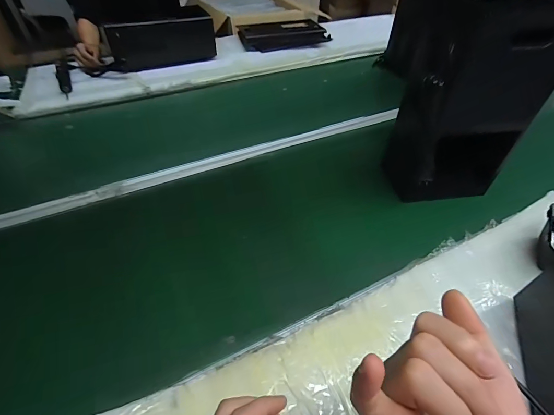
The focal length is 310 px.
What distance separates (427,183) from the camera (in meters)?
0.573

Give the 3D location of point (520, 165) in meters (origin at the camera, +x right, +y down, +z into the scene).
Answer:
(1.217, -0.212, 1.536)

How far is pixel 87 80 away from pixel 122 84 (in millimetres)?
130

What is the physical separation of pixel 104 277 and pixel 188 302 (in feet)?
0.665

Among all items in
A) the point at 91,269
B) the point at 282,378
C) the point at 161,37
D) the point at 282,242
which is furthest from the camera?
the point at 161,37

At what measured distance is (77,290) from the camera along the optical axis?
59.9cm

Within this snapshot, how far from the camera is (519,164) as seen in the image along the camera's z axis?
1.544 metres

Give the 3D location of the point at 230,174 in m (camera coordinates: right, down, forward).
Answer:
(-0.127, -0.089, 0.844)

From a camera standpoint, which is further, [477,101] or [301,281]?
[301,281]

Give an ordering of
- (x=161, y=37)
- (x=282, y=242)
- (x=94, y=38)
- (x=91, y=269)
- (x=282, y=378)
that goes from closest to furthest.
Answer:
(x=282, y=378)
(x=91, y=269)
(x=282, y=242)
(x=161, y=37)
(x=94, y=38)

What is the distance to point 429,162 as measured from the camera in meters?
0.544

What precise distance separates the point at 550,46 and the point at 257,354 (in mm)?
613

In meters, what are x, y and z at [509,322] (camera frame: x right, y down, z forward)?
(0.342, 0.170, 0.454)

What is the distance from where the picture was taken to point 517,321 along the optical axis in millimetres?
453

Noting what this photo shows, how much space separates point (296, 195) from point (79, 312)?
56.1 cm

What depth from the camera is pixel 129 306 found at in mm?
681

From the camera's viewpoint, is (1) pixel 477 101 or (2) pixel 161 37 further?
(2) pixel 161 37

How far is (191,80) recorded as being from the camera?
1014 millimetres

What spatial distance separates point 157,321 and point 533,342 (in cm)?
70.2

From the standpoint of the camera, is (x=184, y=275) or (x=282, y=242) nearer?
(x=184, y=275)

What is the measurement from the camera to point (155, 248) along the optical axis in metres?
0.741

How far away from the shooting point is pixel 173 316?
739 millimetres

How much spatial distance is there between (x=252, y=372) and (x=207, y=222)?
477 millimetres
